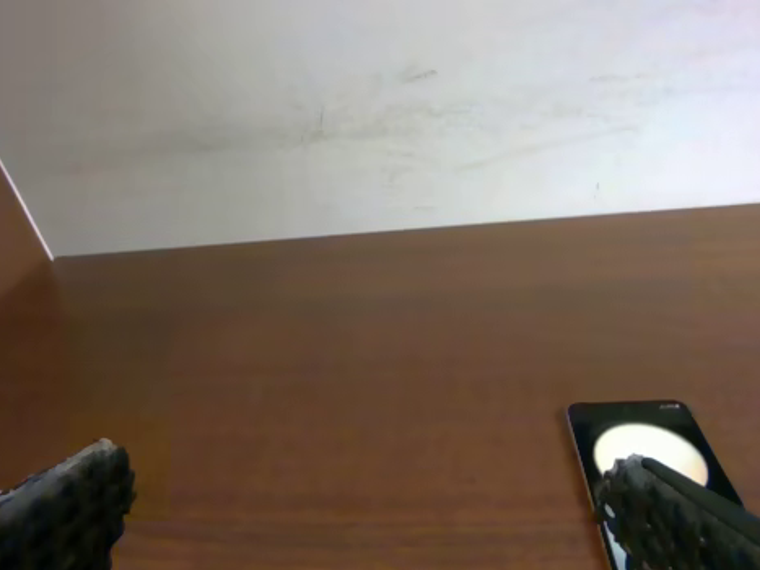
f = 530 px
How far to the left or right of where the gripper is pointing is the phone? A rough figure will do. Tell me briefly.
Maybe 15 centimetres right.
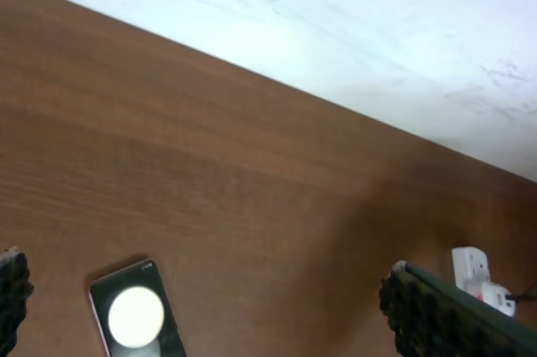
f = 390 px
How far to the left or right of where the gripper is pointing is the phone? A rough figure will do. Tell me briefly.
Maybe 9 centimetres left.
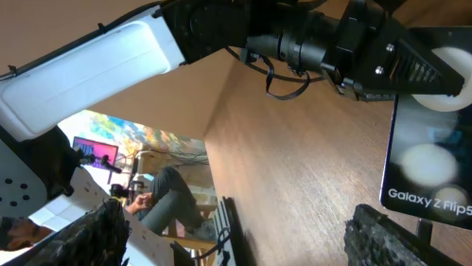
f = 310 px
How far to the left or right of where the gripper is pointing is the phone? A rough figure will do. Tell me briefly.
Maybe 18 centimetres right.
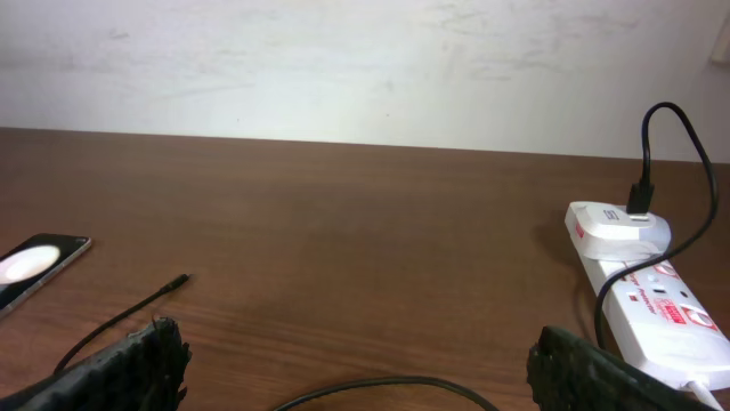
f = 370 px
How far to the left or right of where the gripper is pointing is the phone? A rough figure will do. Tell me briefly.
Maybe 34 centimetres left.
